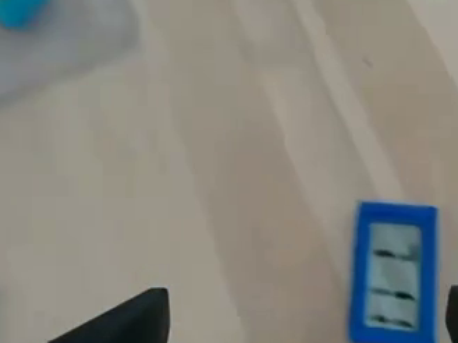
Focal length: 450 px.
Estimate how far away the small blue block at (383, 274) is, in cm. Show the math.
Physical size ~ 3.6 cm
Endpoints: (353, 273), (437, 278)
Size in pixels = sqrt((437 - 353)**2 + (278 - 273)**2) = 84 px
Distance from the camera = focal length * physical size / size in pixels = 450 * 3.6 / 84 = 19.3 cm
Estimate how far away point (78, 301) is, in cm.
21.7
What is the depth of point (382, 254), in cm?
20.2
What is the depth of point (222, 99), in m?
0.242
